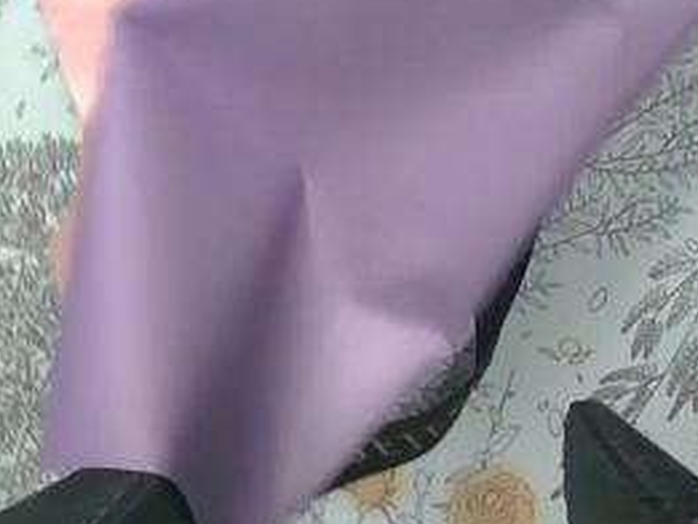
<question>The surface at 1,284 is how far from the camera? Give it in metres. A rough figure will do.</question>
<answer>About 0.33 metres</answer>
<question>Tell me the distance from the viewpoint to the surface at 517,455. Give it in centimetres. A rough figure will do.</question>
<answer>About 32 centimetres</answer>
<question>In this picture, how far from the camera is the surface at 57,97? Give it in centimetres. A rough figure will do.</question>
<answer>About 33 centimetres</answer>
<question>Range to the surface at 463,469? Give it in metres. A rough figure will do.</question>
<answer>About 0.32 metres</answer>
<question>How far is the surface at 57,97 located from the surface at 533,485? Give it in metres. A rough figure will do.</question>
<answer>About 0.19 metres</answer>
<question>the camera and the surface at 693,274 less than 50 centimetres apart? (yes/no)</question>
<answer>Yes</answer>
